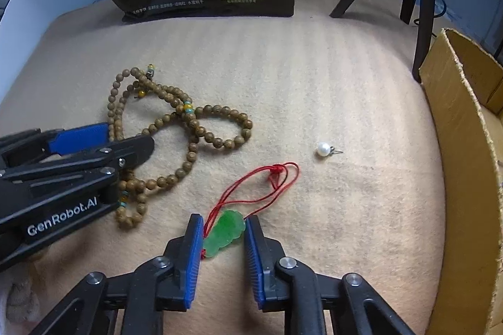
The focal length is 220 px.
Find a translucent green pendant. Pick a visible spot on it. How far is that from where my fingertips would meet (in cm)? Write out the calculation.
Where the fingertips would meet: pixel (224, 223), depth ≈ 12.9 cm
Translucent green pendant: pixel (229, 226), depth ≈ 12.0 cm
Forward = object depth - fingertip depth = 12.0 - 12.9 = -0.9 cm
Right of the fingertips ≈ 0.3 cm
Down from the fingertips ≈ -0.1 cm
Distance = √(forward² + right² + down²) = √((-0.9)² + 0.3² + (-0.1)²) = 1.0 cm
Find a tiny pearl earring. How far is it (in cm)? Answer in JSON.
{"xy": [325, 150], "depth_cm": 12.7}
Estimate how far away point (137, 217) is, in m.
0.130
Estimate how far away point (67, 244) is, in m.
0.134
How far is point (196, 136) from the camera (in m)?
0.145
